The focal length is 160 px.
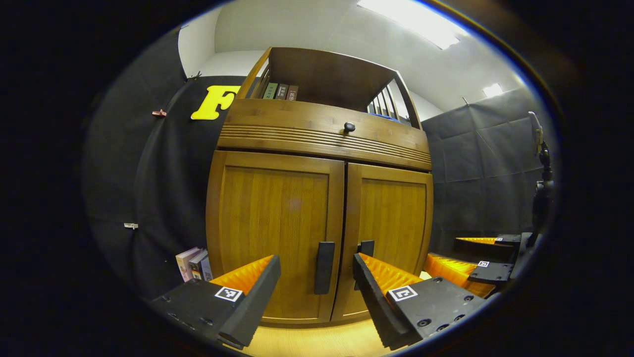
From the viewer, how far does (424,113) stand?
1682 mm

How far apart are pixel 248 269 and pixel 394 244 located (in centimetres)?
34.1

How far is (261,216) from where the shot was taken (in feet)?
0.95

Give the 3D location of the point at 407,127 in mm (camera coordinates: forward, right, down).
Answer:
(405, 285, -187)

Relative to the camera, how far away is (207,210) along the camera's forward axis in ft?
0.84

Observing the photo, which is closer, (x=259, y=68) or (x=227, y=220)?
(x=227, y=220)

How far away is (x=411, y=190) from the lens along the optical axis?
0.35 m

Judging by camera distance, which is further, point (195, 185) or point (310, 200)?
point (195, 185)

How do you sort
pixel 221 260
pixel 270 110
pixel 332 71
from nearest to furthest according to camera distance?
1. pixel 221 260
2. pixel 270 110
3. pixel 332 71

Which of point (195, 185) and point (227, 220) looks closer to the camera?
point (227, 220)

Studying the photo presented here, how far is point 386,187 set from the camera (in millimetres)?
341

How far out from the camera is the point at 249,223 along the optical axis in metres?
0.28

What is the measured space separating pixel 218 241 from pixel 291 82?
0.83m

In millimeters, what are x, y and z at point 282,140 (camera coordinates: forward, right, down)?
(320, -71, -97)

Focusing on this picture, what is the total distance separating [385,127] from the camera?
0.38 metres

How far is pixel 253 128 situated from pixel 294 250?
1.000 ft

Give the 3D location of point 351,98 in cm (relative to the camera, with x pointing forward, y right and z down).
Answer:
(79.0, 20.7, -53.5)

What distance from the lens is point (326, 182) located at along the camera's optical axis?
0.32m

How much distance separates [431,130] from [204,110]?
172.5 cm

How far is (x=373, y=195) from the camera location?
0.33 meters

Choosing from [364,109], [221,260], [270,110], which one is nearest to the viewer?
[221,260]

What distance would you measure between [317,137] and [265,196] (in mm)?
181

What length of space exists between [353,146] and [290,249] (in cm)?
29.0
